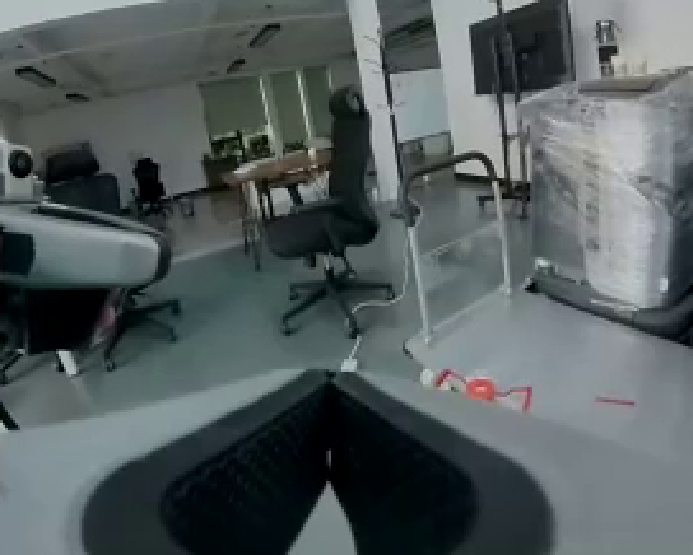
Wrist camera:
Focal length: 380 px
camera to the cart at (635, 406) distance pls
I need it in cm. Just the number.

99.9

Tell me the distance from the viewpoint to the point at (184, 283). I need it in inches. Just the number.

114.4

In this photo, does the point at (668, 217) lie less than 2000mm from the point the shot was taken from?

yep

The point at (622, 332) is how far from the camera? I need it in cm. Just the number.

129.4

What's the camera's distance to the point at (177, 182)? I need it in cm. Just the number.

573.6

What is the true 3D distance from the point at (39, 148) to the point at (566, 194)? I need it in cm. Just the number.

715.6

